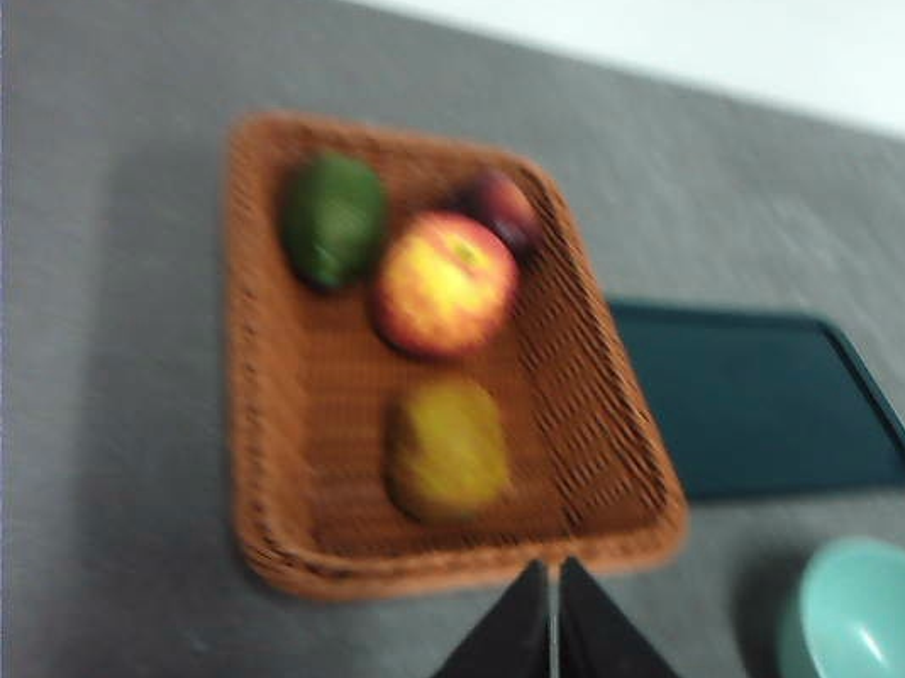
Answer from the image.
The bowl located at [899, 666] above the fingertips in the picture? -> no
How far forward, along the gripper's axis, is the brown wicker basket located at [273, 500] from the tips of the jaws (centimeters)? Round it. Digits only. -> 15
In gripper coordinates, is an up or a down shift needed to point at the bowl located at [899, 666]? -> down
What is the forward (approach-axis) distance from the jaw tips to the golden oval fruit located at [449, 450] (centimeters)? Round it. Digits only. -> 21
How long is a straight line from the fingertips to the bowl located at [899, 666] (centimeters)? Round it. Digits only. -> 37
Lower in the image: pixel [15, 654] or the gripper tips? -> pixel [15, 654]
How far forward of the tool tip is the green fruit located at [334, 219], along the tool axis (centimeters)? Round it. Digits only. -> 30
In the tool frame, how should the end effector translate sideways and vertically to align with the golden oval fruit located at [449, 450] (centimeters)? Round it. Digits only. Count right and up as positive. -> -5, -7
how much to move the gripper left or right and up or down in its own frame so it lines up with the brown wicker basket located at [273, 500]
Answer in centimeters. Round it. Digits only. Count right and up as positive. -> -11, -7
